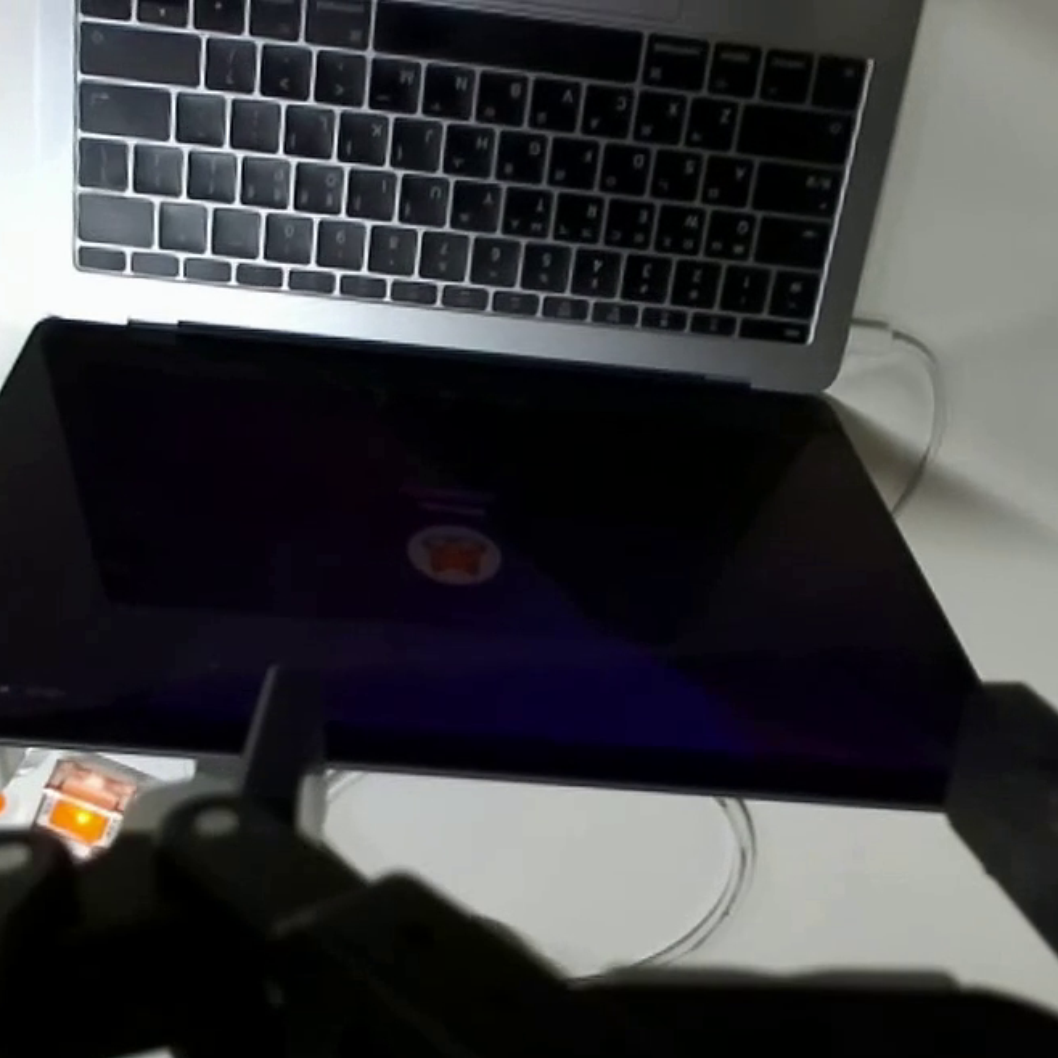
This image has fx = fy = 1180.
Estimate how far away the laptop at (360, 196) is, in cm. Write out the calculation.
True size ≈ 29.9 cm
Endpoints: (53, 196), (878, 196)
Apparent size = 878 − 53 = 825 px
Depth = focal length × true size ÷ apparent size = 1180 × 29.9 ÷ 825 = 42.8 cm
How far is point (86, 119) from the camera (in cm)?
41.1
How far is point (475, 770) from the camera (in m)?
0.290
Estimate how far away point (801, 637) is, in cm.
34.3
